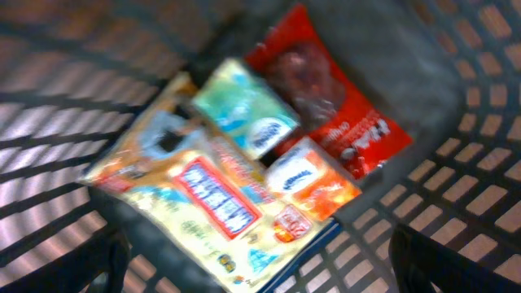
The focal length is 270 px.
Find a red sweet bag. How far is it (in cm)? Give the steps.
Position in the image: (356, 134)
Opposite edges: (270, 30), (379, 164)
Apparent size = √((379 - 270)² + (164 - 30)²) = 173 px
True size ≈ 16.3 cm
Depth = focal length · true size / apparent size = 270 · 16.3 / 173 = 25.4 cm
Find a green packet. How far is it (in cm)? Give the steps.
Position in the image: (238, 102)
Opposite edges: (211, 77), (279, 141)
Apparent size = √((279 - 211)² + (141 - 77)²) = 93 px
True size ≈ 7.9 cm
Depth = focal length · true size / apparent size = 270 · 7.9 / 93 = 22.9 cm
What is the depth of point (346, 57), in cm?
26.6
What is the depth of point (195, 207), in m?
0.248
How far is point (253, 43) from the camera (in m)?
0.261
